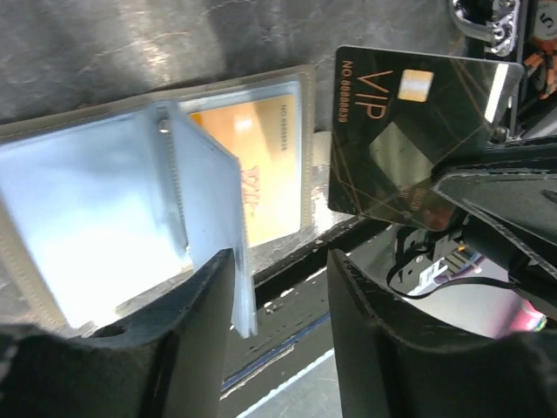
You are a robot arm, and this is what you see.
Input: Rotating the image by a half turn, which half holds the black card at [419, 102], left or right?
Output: Left.
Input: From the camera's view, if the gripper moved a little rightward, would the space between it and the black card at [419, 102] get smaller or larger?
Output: Smaller.
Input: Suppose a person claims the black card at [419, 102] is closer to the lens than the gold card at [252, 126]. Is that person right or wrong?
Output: Right.
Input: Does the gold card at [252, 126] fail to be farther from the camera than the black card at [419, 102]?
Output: No.
